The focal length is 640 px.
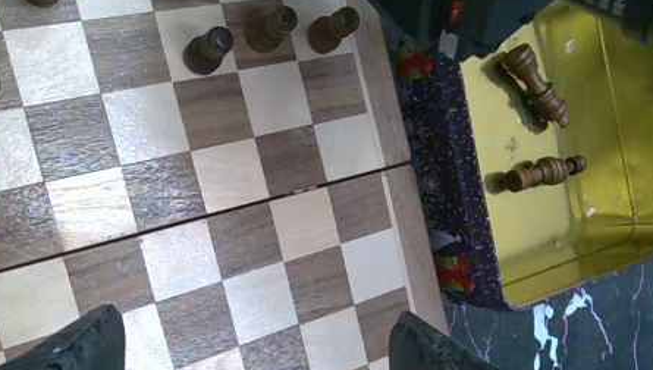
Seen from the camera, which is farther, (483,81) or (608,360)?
(608,360)

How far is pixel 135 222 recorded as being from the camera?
25.4cm

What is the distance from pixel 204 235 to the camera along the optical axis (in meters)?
0.268

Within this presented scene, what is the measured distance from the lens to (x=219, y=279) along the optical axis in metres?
0.269

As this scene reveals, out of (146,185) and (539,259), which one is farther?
(539,259)

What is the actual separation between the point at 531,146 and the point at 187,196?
0.226m

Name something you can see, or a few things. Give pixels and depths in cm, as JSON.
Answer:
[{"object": "board", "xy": [96, 203], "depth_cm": 24.7}]

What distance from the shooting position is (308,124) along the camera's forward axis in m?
0.299

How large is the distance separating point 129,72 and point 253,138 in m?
0.060

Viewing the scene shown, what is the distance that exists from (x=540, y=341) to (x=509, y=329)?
0.026m

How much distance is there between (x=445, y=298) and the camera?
0.347 m

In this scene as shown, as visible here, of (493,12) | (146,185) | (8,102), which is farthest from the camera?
(146,185)

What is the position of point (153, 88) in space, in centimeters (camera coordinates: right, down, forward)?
(-7.2, -4.0, 26.4)

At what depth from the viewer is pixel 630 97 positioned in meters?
0.419

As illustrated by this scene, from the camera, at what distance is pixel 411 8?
0.233 metres

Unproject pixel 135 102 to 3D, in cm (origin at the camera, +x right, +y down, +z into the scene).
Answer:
(-7.9, -3.4, 25.9)

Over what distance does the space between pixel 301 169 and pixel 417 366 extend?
0.182 meters

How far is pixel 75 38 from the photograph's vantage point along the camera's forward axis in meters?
0.250
